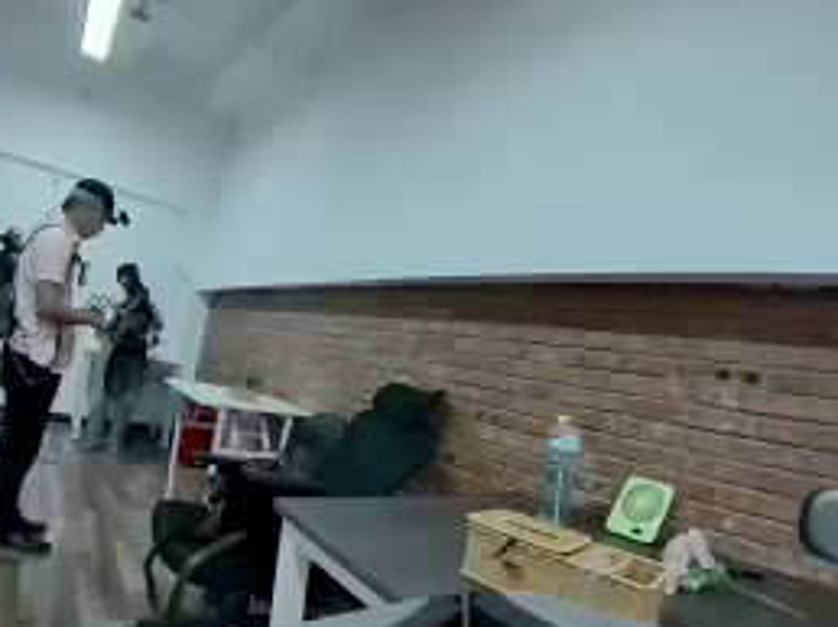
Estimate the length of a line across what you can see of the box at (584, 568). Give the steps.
True size ≈ 31.7 cm
Endpoints: (464, 544), (665, 585)
Size in pixels = √((665 - 464)² + (585 - 544)²) = 205 px
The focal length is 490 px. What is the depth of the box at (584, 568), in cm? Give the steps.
Distance = focal length × true size / size in pixels = 490 × 31.7 / 205 = 75.8 cm
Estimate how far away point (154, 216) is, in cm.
395.2
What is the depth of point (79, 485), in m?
2.489
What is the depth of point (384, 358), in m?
2.189
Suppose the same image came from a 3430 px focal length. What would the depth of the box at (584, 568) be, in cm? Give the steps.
Distance = focal length × true size / size in pixels = 3430 × 31.7 / 205 = 530.4 cm
